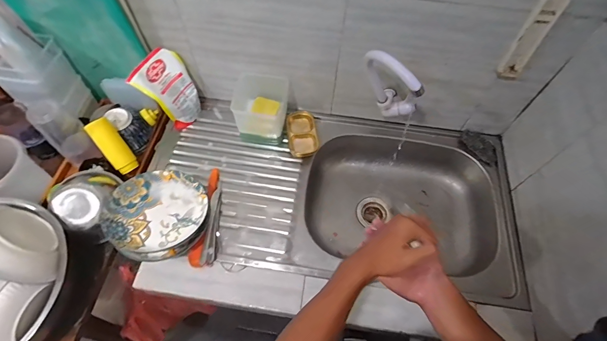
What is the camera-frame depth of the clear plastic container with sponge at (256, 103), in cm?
94.5
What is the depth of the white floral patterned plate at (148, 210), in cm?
78.3
